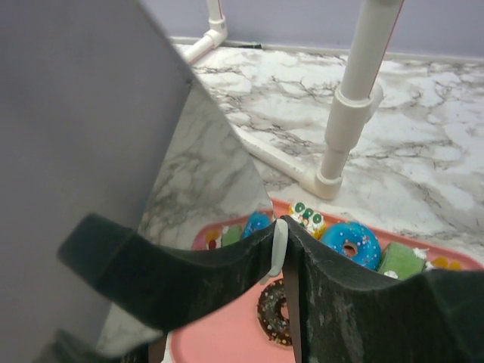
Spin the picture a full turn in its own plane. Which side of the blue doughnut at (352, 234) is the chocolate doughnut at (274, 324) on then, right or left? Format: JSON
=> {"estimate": "left"}
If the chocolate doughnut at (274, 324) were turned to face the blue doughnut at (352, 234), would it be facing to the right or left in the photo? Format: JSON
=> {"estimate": "right"}
